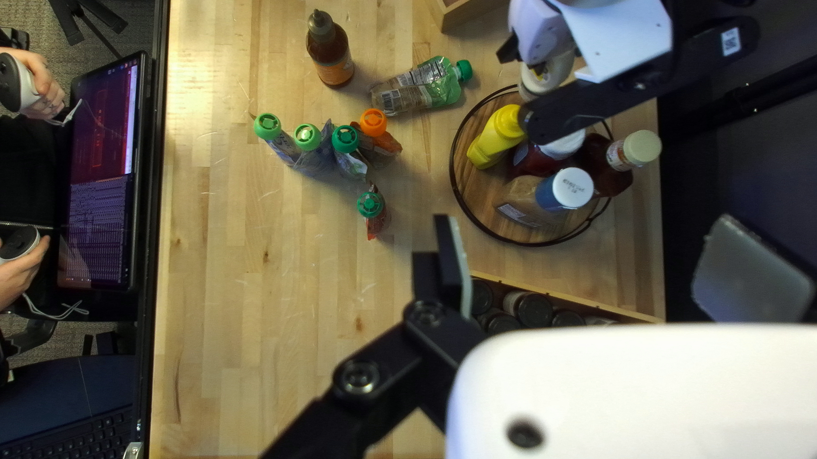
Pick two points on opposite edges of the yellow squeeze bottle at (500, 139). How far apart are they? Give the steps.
True size ≈ 4.1 cm
Edges: (486, 123), (508, 148)
Size in pixels = √((508 − 486)² + (148 − 123)²) = 33 px
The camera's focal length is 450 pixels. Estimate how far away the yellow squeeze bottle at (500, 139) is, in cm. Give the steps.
Depth = focal length × true size / size in pixels = 450 × 4.1 / 33 = 55.9 cm
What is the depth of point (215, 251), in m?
0.675
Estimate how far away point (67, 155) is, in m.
0.777
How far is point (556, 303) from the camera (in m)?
0.645
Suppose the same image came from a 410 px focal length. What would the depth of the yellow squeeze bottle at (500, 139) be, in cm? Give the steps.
Depth = focal length × true size / size in pixels = 410 × 4.1 / 33 = 50.9 cm
